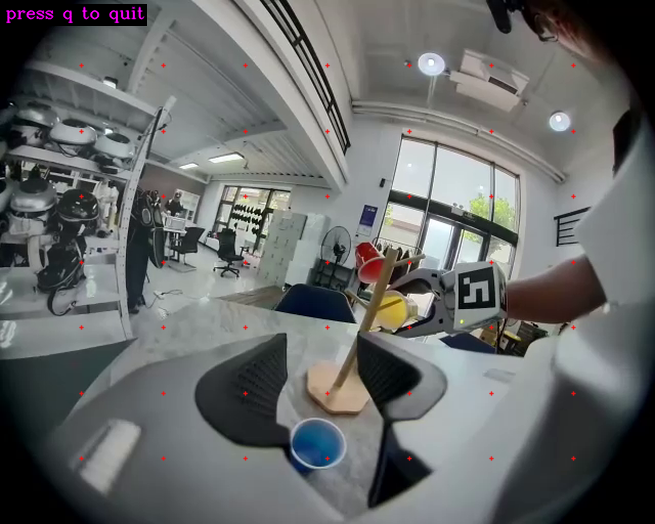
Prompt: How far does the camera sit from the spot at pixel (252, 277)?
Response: 11.8 feet

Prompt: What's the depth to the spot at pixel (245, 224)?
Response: 15.3 feet

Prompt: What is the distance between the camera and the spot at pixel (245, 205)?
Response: 15.3 feet

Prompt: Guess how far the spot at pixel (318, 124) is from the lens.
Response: 5.8 feet

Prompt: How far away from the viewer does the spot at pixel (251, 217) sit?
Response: 15.1 feet

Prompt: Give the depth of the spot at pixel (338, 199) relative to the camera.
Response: 11.6 feet

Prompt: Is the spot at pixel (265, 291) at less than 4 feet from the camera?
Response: nope

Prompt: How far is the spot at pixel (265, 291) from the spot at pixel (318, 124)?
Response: 10.0 feet

